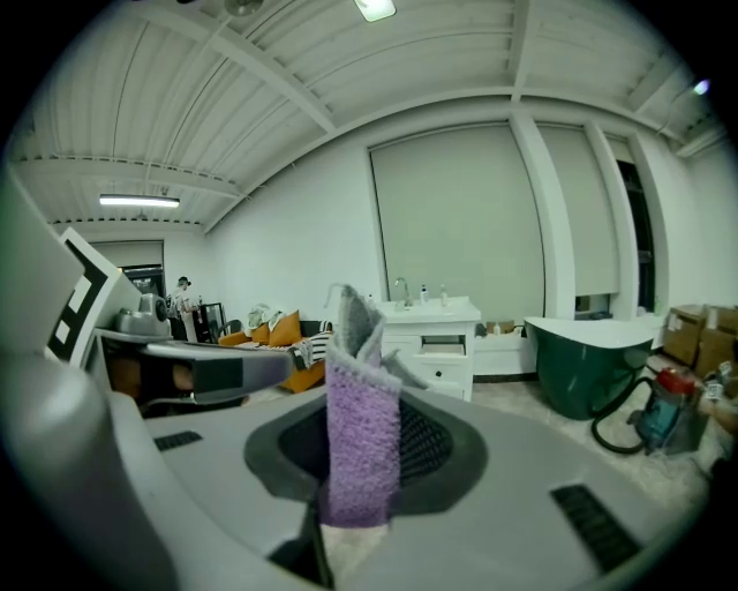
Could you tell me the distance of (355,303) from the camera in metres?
0.102

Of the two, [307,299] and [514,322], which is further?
[307,299]

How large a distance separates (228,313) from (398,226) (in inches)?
136.50

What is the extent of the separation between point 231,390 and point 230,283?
3.704m

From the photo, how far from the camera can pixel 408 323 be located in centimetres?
109.8

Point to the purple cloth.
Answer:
(364, 443)

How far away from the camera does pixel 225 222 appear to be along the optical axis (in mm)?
2676

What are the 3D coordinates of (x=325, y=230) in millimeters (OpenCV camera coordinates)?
(-493, -734, 1799)

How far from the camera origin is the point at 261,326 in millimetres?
2064

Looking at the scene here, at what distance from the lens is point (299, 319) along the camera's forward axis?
2017 millimetres

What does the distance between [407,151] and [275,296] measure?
240.5cm

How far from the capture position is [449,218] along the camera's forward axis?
148.9 centimetres

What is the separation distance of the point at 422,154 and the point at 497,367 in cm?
220.2

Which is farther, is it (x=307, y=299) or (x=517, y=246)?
(x=307, y=299)

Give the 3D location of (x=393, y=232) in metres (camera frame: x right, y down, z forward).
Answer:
(0.232, -0.660, 1.700)

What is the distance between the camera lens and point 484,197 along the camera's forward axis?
133.3 cm

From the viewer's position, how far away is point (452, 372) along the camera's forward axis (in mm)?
823

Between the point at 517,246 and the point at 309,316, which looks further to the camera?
the point at 309,316
